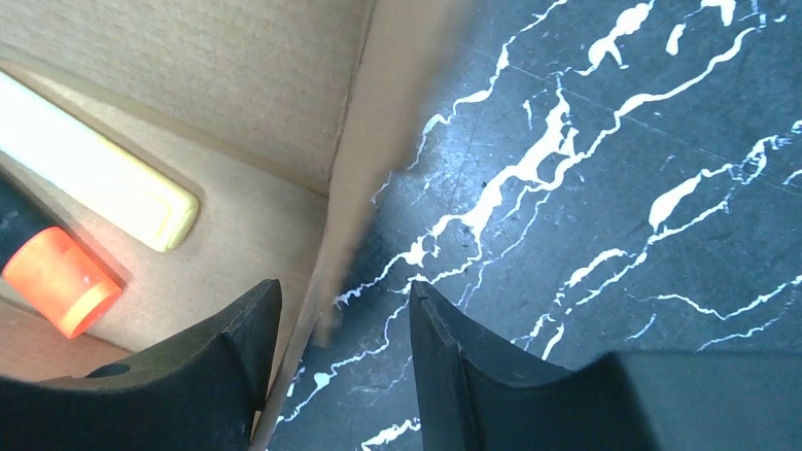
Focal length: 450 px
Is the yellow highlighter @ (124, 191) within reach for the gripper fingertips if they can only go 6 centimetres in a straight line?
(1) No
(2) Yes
(1)
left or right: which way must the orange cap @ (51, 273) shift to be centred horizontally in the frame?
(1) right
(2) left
(1)
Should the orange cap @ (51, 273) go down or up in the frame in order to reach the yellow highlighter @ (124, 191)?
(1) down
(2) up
(2)
